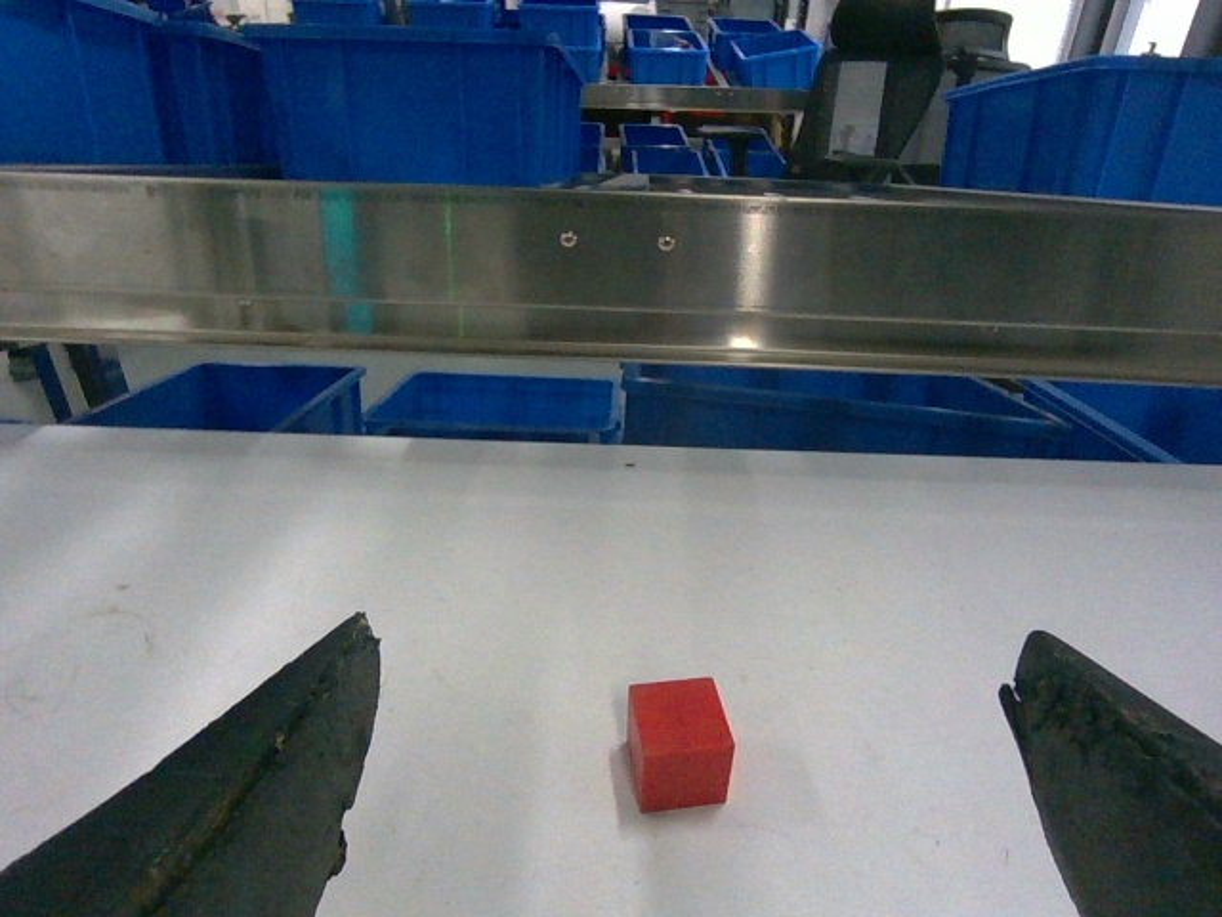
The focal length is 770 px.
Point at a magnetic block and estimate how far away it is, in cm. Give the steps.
Location: (682, 742)
Endpoints: (673, 681), (687, 806)
Size in pixels = √((687 − 673)² + (806 − 681)²) = 126 px
Actual size ≈ 4.8 cm
Distance from the camera = focal length × actual size / size in pixels = 770 × 4.8 / 126 = 29.3 cm
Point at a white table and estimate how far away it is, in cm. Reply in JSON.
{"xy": [917, 554], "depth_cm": 45.6}
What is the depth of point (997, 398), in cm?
93.3
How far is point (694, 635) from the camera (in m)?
0.388
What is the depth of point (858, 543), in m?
0.463
